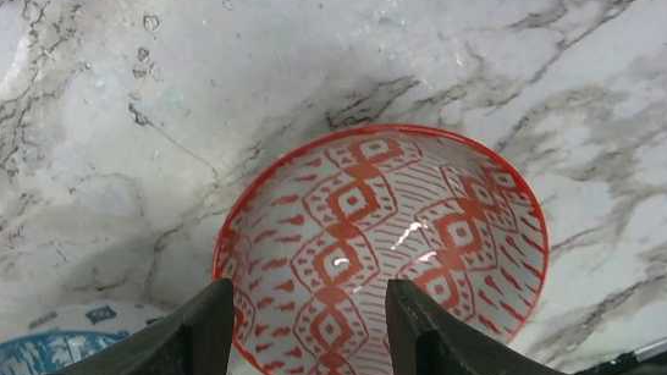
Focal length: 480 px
From the hand's current position, the red-pink patterned bowl near column 367, row 207 is to the right.
The range from the camera to the red-pink patterned bowl near column 367, row 207 is 21cm.
